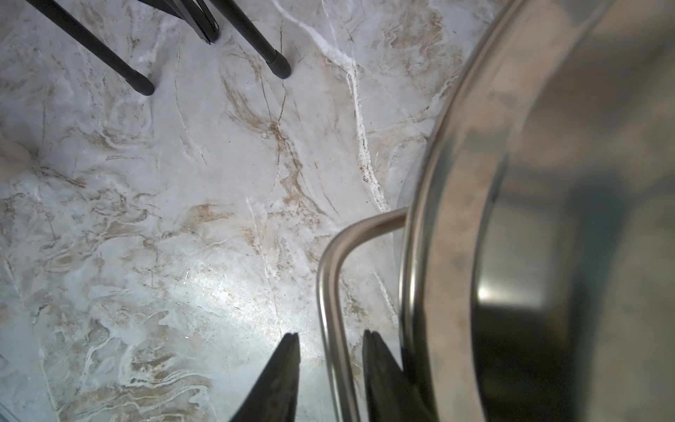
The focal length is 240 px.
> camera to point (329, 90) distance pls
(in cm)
24.6 centimeters
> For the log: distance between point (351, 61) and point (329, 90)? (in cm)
3.5 centimeters
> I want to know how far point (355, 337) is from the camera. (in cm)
24.6 centimeters
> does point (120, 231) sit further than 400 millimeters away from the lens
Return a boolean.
false
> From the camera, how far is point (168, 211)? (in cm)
28.2 centimeters
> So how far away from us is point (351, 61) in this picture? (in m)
0.241 meters
